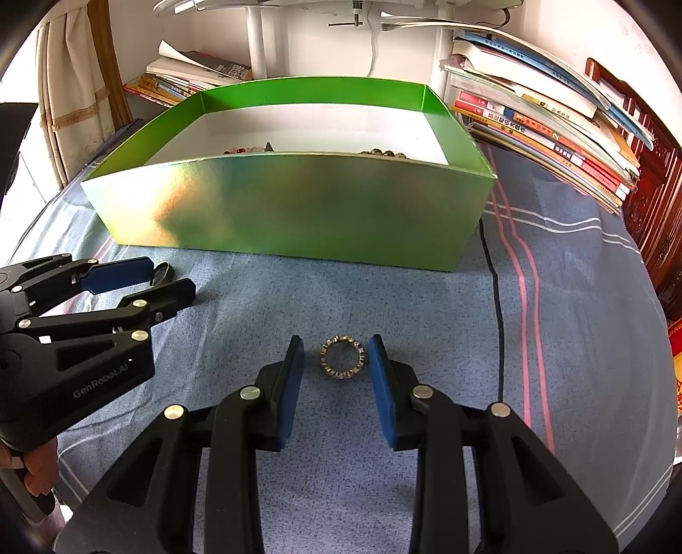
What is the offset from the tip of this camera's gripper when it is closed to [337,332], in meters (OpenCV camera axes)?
(-0.001, -0.007, 0.009)

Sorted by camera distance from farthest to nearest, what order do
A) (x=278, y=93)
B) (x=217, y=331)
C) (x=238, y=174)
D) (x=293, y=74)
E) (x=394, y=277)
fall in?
(x=293, y=74) → (x=278, y=93) → (x=394, y=277) → (x=217, y=331) → (x=238, y=174)

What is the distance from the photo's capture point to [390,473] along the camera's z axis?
94 millimetres

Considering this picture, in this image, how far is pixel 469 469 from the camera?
0.09 m

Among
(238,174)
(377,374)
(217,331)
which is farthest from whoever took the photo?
(217,331)

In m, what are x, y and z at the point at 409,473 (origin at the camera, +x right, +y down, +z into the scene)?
(0.033, 0.091, 0.093)

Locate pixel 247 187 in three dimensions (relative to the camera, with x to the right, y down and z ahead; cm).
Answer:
(-4.6, -4.5, 12.3)

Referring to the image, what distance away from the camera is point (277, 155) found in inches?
4.20

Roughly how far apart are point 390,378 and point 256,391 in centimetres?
4.6

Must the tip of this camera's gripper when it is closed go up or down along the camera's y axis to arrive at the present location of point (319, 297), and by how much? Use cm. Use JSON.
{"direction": "up", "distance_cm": 2.5}

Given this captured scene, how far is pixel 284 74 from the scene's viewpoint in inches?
17.77

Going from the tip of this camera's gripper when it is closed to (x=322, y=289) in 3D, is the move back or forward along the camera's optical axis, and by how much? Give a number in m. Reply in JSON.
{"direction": "forward", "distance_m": 0.025}

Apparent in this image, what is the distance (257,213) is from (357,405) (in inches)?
4.45

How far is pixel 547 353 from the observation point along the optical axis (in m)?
0.12

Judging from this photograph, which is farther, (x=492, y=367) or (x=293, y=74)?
(x=293, y=74)

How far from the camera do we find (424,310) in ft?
0.48

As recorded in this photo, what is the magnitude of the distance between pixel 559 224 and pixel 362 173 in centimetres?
23.1

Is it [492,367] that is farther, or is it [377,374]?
[492,367]

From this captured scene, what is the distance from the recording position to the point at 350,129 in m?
0.28

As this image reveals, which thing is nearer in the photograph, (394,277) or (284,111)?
(394,277)

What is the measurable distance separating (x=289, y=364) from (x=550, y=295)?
0.597 ft

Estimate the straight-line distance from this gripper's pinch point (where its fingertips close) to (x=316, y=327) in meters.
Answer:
0.02

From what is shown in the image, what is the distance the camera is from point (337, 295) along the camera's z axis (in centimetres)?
15.2

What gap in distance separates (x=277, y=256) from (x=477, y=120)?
32.9 centimetres

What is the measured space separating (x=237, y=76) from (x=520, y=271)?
560mm

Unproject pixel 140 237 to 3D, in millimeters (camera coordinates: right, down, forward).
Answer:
(-157, -32, 166)

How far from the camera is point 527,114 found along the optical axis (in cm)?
20.1
